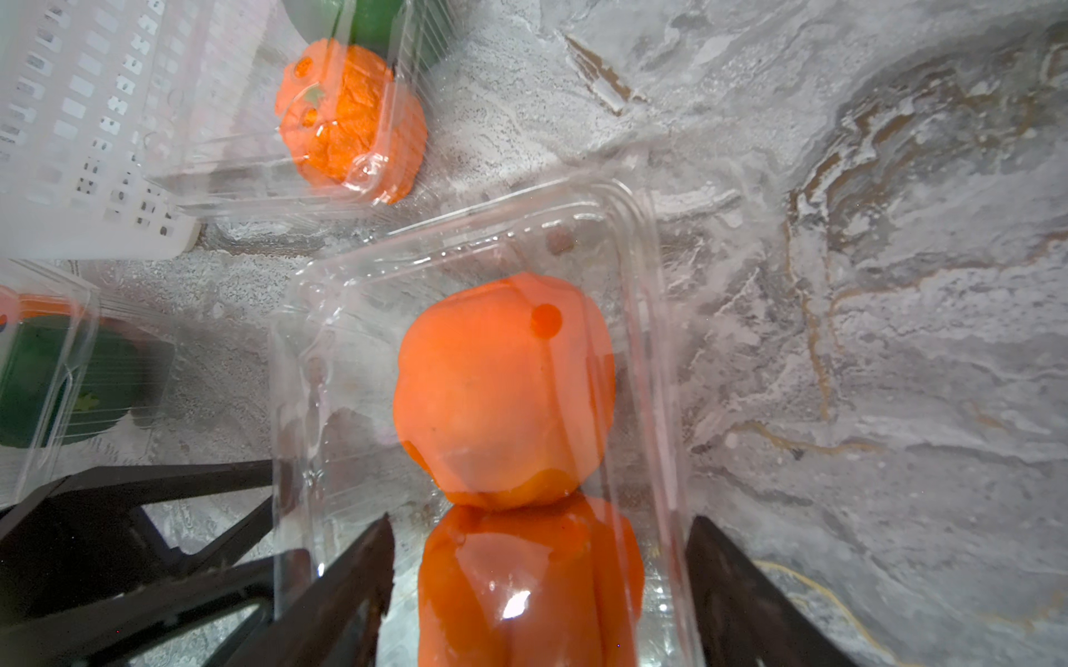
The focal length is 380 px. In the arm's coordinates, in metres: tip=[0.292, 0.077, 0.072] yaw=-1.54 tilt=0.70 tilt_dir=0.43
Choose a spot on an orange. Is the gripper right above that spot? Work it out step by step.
Orange: at (506, 383)
Going straight down, the gripper lands at: (550, 524)
Gap right in the picture ≈ -0.014 m
Gap up in the picture ≈ 0.037 m
Picture right, in the arm's axes = (cos(yaw), sin(yaw)) = (cos(-1.54), sin(-1.54)) = (0.031, -1.000)
Picture up, in the arm's axes = (-sin(yaw), cos(yaw)) = (1.000, 0.031)
Move = gap right * picture right + gap up * picture up = -0.014 * (0.031, -1.000) + 0.037 * (1.000, 0.031) = (0.037, 0.015) m
New position = tip + move = (0.292, 0.077) + (0.037, 0.015) = (0.329, 0.092) m
Length of the move = sqrt(0.037^2 + 0.015^2) = 0.040 m
Lined up (within 0.02 m)? 0.040 >= 0.02, so no
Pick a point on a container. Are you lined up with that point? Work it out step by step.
Container: at (573, 230)
Going straight down, the gripper lands at: (550, 524)
Gap right in the picture ≈ -0.003 m
Gap up in the picture ≈ 0.104 m
Picture right, in the arm's axes = (cos(yaw), sin(yaw)) = (cos(-1.54), sin(-1.54)) = (0.031, -1.000)
Picture up, in the arm's axes = (-sin(yaw), cos(yaw)) = (1.000, 0.031)
Move = gap right * picture right + gap up * picture up = -0.003 * (0.031, -1.000) + 0.104 * (1.000, 0.031) = (0.104, 0.006) m
New position = tip + move = (0.292, 0.077) + (0.104, 0.006) = (0.396, 0.083) m
Length of the move = sqrt(0.104^2 + 0.006^2) = 0.104 m
Lined up (within 0.02 m)? 0.104 >= 0.02, so no
